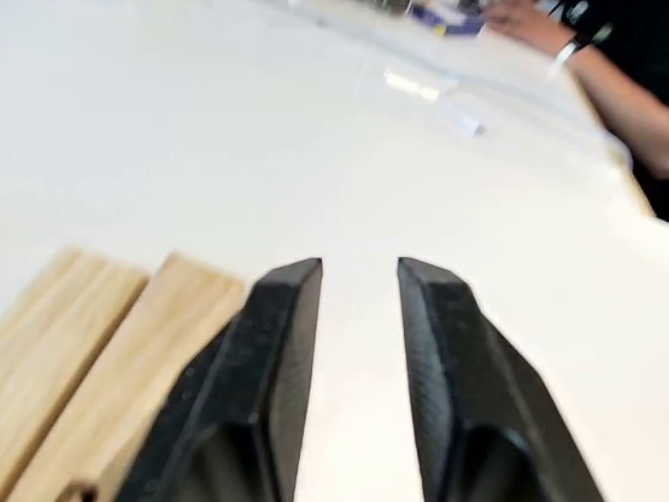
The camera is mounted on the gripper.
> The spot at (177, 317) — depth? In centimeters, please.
14.8 centimeters
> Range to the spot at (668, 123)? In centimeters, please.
52.6 centimeters
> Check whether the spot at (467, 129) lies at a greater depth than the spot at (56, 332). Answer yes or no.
yes
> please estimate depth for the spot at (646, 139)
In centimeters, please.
54.1 centimeters
